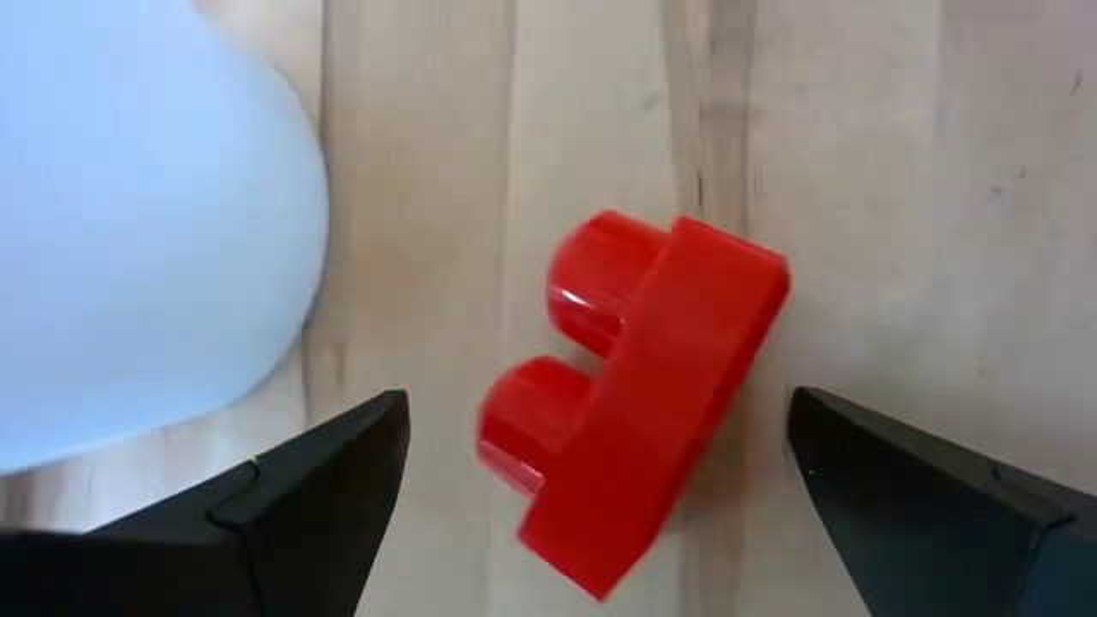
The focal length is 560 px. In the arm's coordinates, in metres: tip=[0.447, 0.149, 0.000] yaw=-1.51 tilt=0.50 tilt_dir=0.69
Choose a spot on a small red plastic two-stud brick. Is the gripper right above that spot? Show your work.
Small red plastic two-stud brick: pixel (664, 299)
Spot straight below the gripper: (604, 410)
Gap right in the picture ≈ 0.014 m
Gap up in the picture ≈ 0.020 m
Picture right, in the arm's axes = (cos(yaw), sin(yaw)) = (cos(-1.51), sin(-1.51)) = (0.061, -0.998)
Picture up, in the arm's axes = (-sin(yaw), cos(yaw)) = (0.998, 0.061)
Move = gap right × picture right + gap up × picture up = 0.014 × (0.061, -0.998) + 0.020 × (0.998, 0.061) = (0.021, -0.013) m
New position = tip + move = (0.447, 0.149) + (0.021, -0.013) = (0.468, 0.136) m
Length of the move = √(0.021² + (-0.013)²) = 0.025 m
Lined up (within 0.02 m)? 0.025 ≥ 0.02, so no
